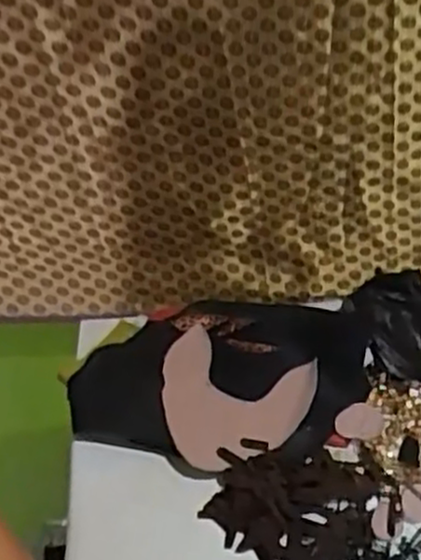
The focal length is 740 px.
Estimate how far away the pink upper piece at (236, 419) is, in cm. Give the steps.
Edge pixels: (161, 392), (315, 392)
True size ≈ 16.6 cm
Apparent size = 315 − 161 = 154 px
Depth = focal length × true size / apparent size = 740 × 16.6 / 154 = 79.8 cm
